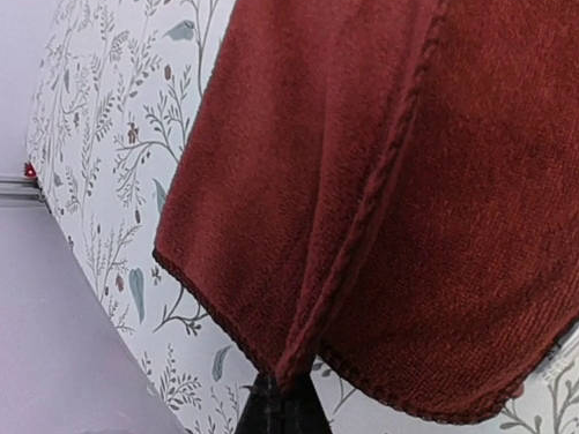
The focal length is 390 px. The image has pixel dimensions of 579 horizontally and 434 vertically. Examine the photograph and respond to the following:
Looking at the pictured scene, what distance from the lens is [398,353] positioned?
0.112 meters

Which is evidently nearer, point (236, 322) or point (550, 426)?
point (550, 426)

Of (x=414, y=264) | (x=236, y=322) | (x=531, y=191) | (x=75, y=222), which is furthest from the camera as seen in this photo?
(x=75, y=222)

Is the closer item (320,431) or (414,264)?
(320,431)

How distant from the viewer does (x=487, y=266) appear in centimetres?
9.8

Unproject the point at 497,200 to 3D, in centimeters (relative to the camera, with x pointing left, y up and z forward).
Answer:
(-5.6, 0.4, 9.7)

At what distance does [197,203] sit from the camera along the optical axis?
0.160m

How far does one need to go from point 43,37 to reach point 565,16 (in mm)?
510

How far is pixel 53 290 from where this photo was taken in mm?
349

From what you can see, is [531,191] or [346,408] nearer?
[531,191]

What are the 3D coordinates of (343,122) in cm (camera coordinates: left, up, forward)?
(-1.7, 2.9, 11.9)

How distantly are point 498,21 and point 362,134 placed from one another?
5.4 cm

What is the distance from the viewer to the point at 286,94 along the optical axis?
13.5 centimetres

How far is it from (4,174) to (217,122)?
0.448 m

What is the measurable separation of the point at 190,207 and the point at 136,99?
0.102 m

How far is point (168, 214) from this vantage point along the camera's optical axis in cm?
17.1

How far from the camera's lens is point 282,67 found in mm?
135

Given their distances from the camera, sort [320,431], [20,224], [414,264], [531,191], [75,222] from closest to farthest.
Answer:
[320,431] → [531,191] → [414,264] → [75,222] → [20,224]

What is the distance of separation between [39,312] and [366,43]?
360 mm

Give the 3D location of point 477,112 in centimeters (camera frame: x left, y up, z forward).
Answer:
(-5.2, 2.8, 9.8)

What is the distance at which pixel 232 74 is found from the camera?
0.149 meters

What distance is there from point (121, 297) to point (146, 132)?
4.23 inches

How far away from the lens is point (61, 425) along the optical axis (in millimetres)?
231
